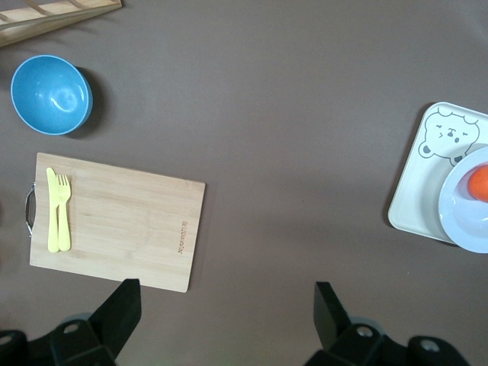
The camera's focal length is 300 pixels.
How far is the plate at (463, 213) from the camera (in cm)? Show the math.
True size ≈ 18.6 cm
Opposite edges: (463, 158), (463, 247)
Size in the image = 247 − 158 = 89 px
Distance = focal length × true size ÷ size in the image = 300 × 18.6 ÷ 89 = 62.7 cm
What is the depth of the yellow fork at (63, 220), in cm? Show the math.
True size ≈ 15.7 cm
Opposite edges: (63, 174), (64, 251)
Size in the image = √((64 − 63)² + (251 − 174)²) = 77 px
Distance = focal length × true size ÷ size in the image = 300 × 15.7 ÷ 77 = 61.2 cm
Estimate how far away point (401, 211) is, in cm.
61.1
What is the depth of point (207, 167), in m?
0.593
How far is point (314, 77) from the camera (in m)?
0.569
